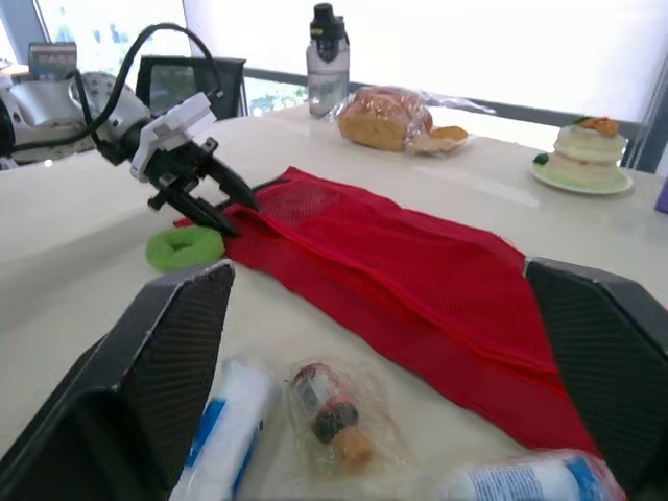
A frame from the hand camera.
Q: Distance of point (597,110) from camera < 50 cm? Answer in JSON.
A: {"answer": false}
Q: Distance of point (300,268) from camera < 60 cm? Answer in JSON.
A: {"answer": true}
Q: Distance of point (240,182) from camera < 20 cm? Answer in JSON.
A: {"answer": false}
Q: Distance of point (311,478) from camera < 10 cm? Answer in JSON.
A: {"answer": false}
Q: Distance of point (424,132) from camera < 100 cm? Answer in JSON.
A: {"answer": true}
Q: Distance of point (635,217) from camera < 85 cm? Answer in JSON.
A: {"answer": true}
